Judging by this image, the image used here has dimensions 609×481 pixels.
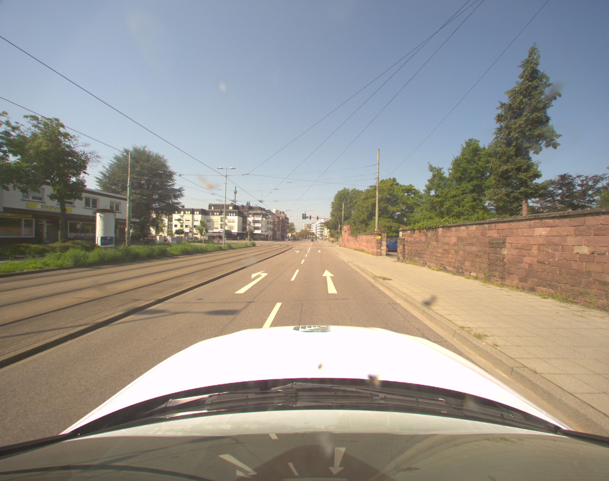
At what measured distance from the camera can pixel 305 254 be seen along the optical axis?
80.0 feet

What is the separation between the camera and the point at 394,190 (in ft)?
140

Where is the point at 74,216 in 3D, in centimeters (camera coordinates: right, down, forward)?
(-2724, -258, 2653)

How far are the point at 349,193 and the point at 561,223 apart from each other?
51622mm

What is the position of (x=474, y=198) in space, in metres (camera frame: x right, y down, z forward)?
(22.76, -5.51, 31.31)

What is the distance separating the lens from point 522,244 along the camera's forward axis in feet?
19.8

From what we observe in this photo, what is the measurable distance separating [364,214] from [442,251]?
34528 mm

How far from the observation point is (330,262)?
596 inches

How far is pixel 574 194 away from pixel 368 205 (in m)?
34.9

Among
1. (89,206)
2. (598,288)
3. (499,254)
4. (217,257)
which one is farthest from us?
(89,206)

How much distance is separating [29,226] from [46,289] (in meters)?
28.5

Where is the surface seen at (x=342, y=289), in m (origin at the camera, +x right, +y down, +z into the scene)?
(1.04, 1.52, 6.99)

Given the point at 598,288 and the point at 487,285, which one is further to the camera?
the point at 487,285

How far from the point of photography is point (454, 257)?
8.97 metres

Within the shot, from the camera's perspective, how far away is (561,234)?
16.6 ft

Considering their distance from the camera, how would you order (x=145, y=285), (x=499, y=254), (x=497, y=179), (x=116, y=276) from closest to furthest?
(x=499, y=254) < (x=145, y=285) < (x=116, y=276) < (x=497, y=179)

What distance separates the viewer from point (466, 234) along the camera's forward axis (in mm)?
8324

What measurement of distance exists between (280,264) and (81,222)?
31370mm

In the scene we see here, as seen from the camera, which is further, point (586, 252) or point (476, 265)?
point (476, 265)

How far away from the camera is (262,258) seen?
60.1 feet

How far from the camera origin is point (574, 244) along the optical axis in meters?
4.83

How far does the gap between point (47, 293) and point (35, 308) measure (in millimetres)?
1799

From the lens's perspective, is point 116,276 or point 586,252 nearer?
point 586,252
